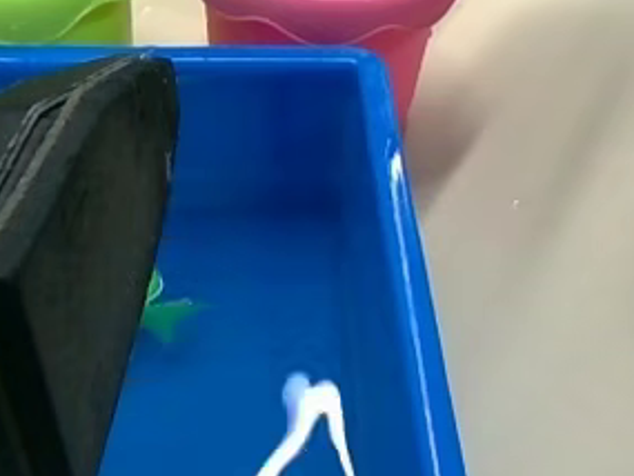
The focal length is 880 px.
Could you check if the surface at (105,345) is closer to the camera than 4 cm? No
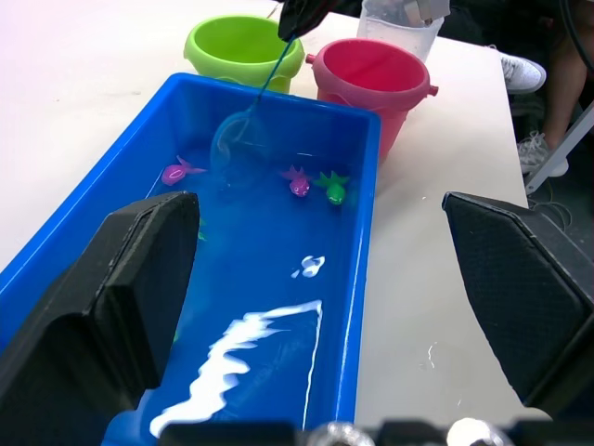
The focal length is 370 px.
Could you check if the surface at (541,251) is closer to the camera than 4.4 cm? No
